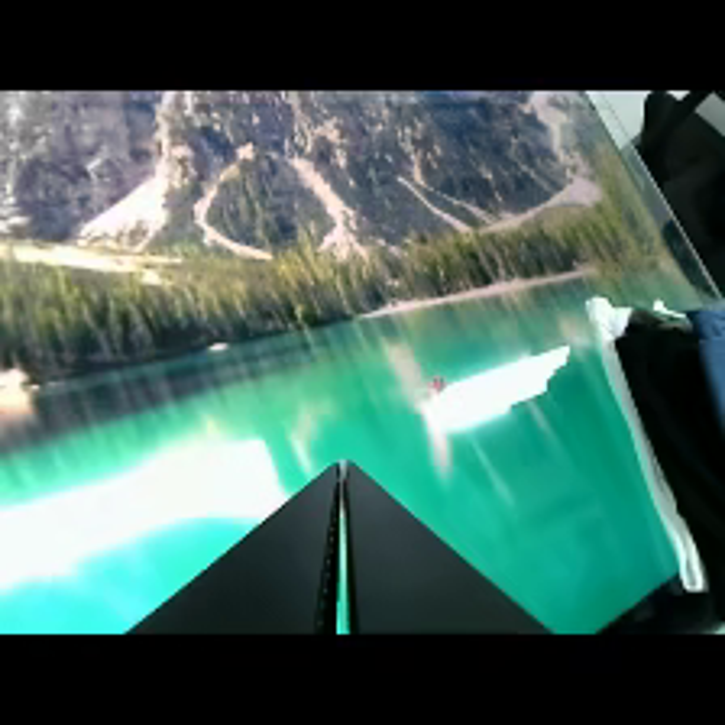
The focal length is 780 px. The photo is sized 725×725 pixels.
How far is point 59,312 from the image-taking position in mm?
628

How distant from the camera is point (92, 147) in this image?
0.713 metres

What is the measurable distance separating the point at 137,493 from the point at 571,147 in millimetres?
883

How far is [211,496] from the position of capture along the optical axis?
25.19 inches

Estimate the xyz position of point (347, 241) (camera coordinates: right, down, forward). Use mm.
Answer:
(11, -147, 846)

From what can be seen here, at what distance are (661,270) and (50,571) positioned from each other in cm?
97.8

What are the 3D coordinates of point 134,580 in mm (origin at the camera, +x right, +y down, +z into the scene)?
(-152, 153, 578)

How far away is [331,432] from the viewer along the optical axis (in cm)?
73.2

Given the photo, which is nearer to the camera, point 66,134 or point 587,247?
point 66,134

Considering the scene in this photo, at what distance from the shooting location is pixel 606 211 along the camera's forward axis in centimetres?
115.8

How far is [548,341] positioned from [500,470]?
0.214 m

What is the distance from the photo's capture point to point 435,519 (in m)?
0.756

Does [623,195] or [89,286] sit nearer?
[89,286]

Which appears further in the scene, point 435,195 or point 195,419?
point 435,195

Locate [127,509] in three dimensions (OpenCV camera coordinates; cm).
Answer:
(-16.1, 10.3, 59.7)

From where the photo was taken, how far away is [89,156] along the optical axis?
0.706 metres

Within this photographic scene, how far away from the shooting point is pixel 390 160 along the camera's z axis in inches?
36.94

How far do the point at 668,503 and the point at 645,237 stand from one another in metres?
0.459

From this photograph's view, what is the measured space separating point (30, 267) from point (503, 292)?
21.81 inches

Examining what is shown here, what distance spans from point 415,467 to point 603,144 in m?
0.738

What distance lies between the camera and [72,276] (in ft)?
2.126
